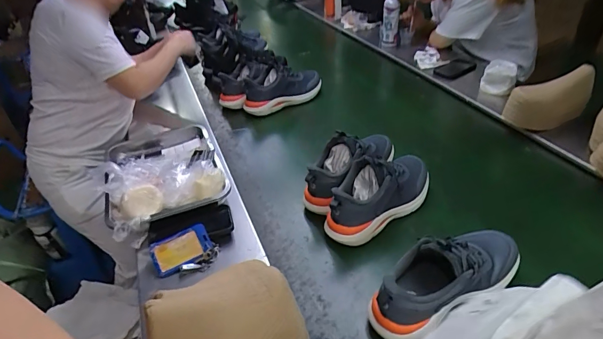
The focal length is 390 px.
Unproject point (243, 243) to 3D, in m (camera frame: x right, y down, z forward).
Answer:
(-0.121, 0.154, 0.795)

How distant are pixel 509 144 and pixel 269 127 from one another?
0.738 metres

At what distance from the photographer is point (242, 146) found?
3.914 feet

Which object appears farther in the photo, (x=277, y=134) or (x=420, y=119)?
(x=277, y=134)

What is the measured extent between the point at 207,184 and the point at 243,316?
444 millimetres

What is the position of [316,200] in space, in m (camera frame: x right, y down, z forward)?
(0.032, 0.067, 0.839)

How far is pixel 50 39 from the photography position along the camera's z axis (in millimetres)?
1154

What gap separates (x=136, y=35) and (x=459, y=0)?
1868mm

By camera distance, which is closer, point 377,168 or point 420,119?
point 377,168

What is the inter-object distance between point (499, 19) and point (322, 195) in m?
0.852

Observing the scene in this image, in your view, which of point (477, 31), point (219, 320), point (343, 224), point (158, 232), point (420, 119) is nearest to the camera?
point (219, 320)

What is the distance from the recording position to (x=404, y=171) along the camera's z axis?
0.808 metres

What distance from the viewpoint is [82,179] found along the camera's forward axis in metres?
1.142

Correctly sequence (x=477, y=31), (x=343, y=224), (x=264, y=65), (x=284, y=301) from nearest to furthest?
(x=284, y=301) < (x=343, y=224) < (x=477, y=31) < (x=264, y=65)

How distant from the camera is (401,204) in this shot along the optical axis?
2.609 feet

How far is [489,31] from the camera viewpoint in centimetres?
122.9

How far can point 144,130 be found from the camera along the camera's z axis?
136.8cm

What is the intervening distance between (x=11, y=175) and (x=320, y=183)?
1560mm

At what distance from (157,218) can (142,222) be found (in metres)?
0.031

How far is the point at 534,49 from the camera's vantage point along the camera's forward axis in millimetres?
1339

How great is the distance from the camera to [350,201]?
28.88 inches

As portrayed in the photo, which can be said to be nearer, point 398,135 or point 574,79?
point 574,79

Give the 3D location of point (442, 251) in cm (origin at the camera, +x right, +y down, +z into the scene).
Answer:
(21.0, 12.3, 57.6)
